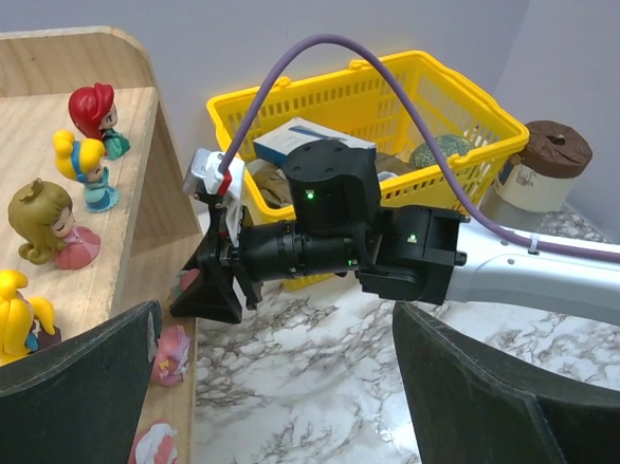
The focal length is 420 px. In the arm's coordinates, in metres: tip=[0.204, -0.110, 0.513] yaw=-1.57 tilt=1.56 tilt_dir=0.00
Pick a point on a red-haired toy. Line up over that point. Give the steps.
Red-haired toy: at (93, 113)
Going straight down, the gripper lands: below the picture
Gap right in the picture ≈ -0.139 m
Gap up in the picture ≈ 0.193 m
Picture right, in the arm's axes = (cos(yaw), sin(yaw)) = (cos(-1.57), sin(-1.57)) = (0.001, -1.000)
Picture up, in the arm's axes = (-sin(yaw), cos(yaw)) = (1.000, 0.001)
Move = gap right × picture right + gap up × picture up = -0.139 × (0.001, -1.000) + 0.193 × (1.000, 0.001) = (0.193, 0.139) m
Goal = tip + move = (0.204, -0.110) + (0.193, 0.139) = (0.397, 0.029) m
Length of the move = √(0.193² + 0.139²) = 0.238 m
Lined up already (within 0.02 m)? 0.238 ≥ 0.02, so no
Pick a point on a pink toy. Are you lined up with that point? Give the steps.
Pink toy: at (170, 365)
Going straight down, the gripper lands: below the picture
Gap right in the picture ≈ -0.119 m
Gap up in the picture ≈ 0.096 m
Picture right, in the arm's axes = (cos(yaw), sin(yaw)) = (cos(-1.57), sin(-1.57)) = (0.001, -1.000)
Picture up, in the arm's axes = (-sin(yaw), cos(yaw)) = (1.000, 0.001)
Move = gap right × picture right + gap up × picture up = -0.119 × (0.001, -1.000) + 0.096 × (1.000, 0.001) = (0.096, 0.119) m
Goal = tip + move = (0.204, -0.110) + (0.096, 0.119) = (0.300, 0.009) m
Length of the move = √(0.096² + 0.119²) = 0.153 m
Lined up (within 0.02 m)? 0.153 ≥ 0.02, so no
